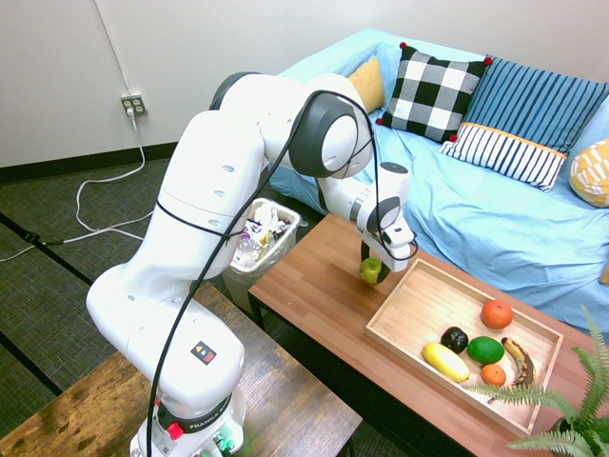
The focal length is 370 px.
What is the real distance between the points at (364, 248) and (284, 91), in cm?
66.8
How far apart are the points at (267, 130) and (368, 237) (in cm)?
60.4
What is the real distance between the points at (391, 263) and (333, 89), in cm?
52.4
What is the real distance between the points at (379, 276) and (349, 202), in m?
0.290
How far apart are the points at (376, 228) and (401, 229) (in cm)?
11.8
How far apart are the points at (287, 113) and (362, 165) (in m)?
0.222
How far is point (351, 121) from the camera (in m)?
0.448
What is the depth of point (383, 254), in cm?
96.0
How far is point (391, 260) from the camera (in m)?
0.929
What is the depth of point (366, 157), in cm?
62.2
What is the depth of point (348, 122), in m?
0.443
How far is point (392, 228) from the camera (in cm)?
90.3
